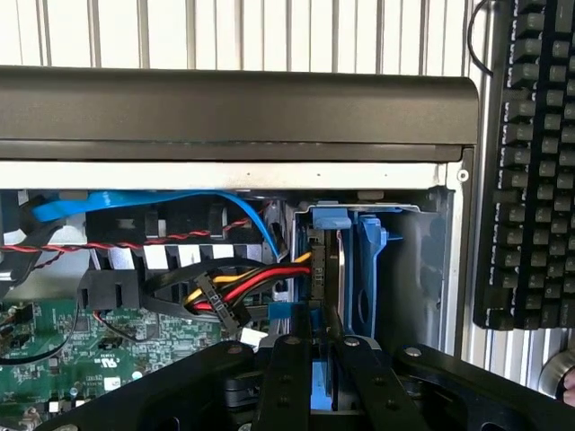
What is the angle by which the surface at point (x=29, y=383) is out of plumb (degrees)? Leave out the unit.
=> 88
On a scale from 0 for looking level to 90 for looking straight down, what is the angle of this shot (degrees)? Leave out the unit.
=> 83
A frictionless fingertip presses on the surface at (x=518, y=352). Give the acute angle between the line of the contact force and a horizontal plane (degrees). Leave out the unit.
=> 90
